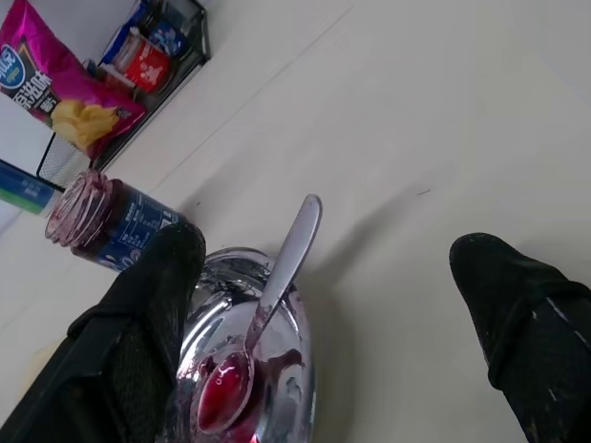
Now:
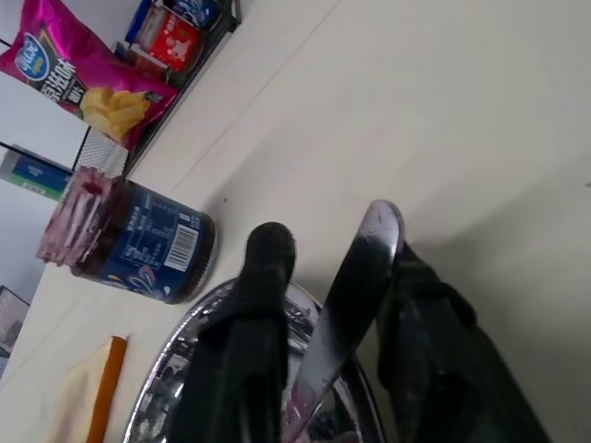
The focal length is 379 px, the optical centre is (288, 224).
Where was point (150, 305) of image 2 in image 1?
hidden
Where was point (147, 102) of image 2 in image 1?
[116, 117]
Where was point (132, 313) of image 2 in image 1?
hidden
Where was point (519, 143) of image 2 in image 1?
[394, 170]
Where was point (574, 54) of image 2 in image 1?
[422, 124]
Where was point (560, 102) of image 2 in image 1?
[414, 149]
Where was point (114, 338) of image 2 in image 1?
hidden
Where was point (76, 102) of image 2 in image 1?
[47, 111]
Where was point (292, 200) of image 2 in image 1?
[255, 202]
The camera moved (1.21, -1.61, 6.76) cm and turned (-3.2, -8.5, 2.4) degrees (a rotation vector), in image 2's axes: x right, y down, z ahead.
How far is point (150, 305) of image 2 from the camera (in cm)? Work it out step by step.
Same point in image 1: hidden, so can't triangulate
Depth by eye ≈ 26.8 cm
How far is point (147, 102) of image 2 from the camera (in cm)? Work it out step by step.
Same point in image 1: (116, 117)
Lens distortion: small
With the camera's turn undone = (116, 117) rotated by (3.2, 8.5, -2.4) degrees = (173, 106)
Parallax in x = 173 - 147 = 26 px
Pixels from centre = 173 - 288 = -115 px
Depth = (focal length * move right - pixels from centre * move ahead) / parallax = (379 * 1.21 - (-115) * 6.76) / 26 = (458.59 - (-777.4)) / 26 = 1235.99 / 26 = 47.5 cm
